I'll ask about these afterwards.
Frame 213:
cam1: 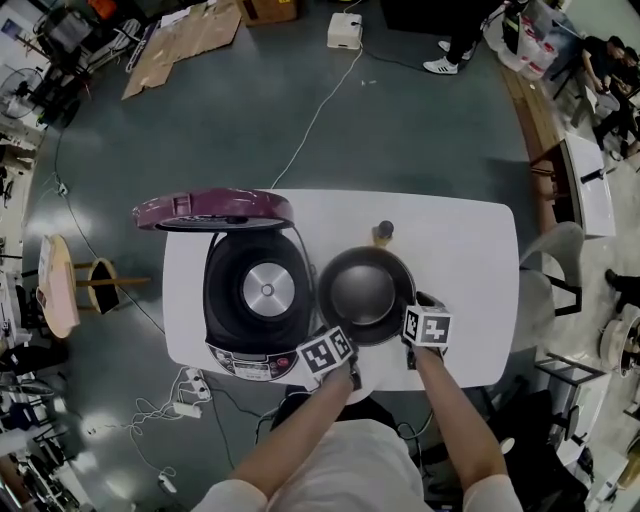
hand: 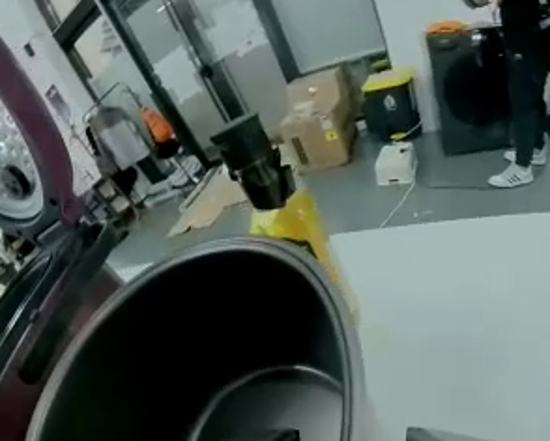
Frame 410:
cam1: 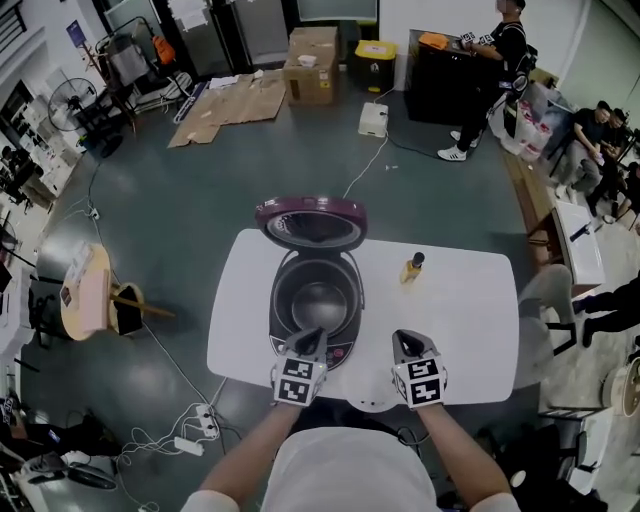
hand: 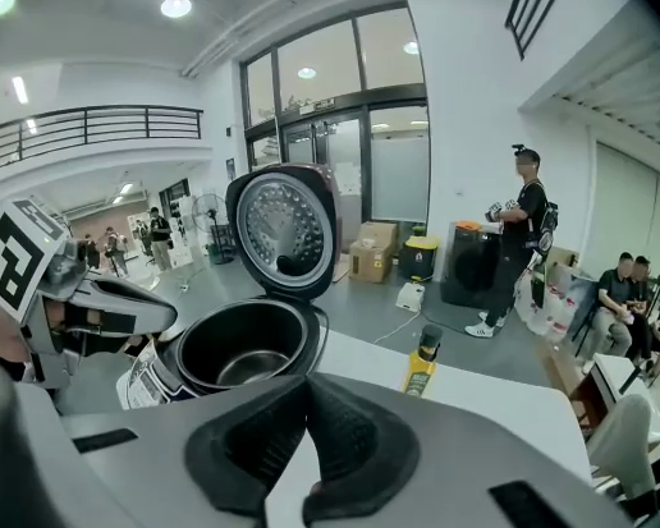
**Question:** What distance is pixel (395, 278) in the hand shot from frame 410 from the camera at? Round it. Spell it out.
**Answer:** Two hundred sixty-seven centimetres.

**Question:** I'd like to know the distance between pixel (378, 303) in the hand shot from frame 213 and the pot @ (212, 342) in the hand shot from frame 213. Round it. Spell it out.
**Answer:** Seventeen centimetres.

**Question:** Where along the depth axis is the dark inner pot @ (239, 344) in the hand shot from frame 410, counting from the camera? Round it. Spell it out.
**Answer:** Forty-one centimetres.

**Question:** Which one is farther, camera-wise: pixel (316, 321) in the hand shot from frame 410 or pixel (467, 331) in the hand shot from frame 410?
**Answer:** Pixel (467, 331) in the hand shot from frame 410.

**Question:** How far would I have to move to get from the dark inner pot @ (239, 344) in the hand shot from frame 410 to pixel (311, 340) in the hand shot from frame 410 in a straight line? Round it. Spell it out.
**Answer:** Twenty-two centimetres.

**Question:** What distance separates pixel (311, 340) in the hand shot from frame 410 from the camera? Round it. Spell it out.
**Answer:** Thirty-one centimetres.

